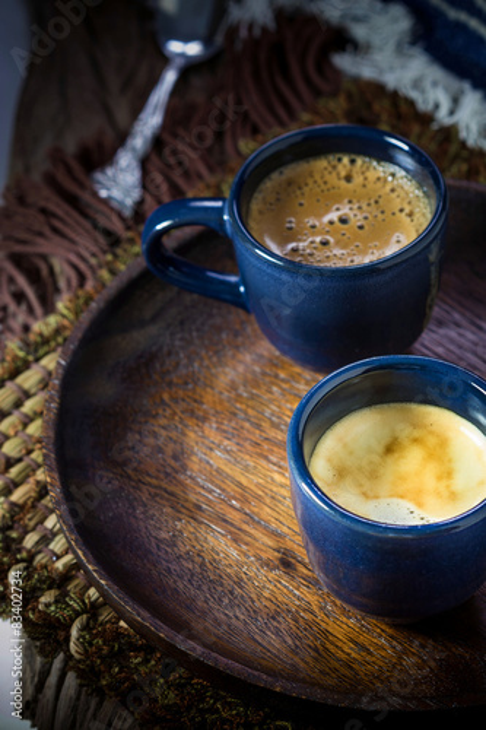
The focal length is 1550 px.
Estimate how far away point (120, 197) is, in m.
0.562
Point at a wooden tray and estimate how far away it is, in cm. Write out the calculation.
Location: (225, 489)
Edges: (116, 283), (374, 708)
Size in pixels = sqrt((374 - 116)^2 + (708 - 283)^2) = 497 px
Physical size ≈ 14.6 cm
Depth = focal length * physical size / size in pixels = 1550 * 14.6 / 497 = 45.5 cm
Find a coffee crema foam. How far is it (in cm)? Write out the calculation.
Location: (337, 210)
Edges: (248, 213), (429, 206)
Size in pixels = sqrt((429 - 248)^2 + (213 - 206)^2) = 181 px
Physical size ≈ 5.6 cm
Depth = focal length * physical size / size in pixels = 1550 * 5.6 / 181 = 48.0 cm
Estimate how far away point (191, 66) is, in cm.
62.2
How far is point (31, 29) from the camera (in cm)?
66.5
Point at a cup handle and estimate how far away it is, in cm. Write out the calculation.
Location: (180, 264)
Edges: (162, 205), (247, 310)
Size in pixels = sqrt((247 - 162)^2 + (310 - 205)^2) = 135 px
Physical size ≈ 4.1 cm
Depth = focal length * physical size / size in pixels = 1550 * 4.1 / 135 = 47.1 cm
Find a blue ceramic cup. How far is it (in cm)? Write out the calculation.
Location: (308, 291)
Edges: (145, 232), (437, 279)
Size in pixels = sqrt((437 - 145)^2 + (279 - 232)^2) = 296 px
Physical size ≈ 8.6 cm
Depth = focal length * physical size / size in pixels = 1550 * 8.6 / 296 = 45.0 cm
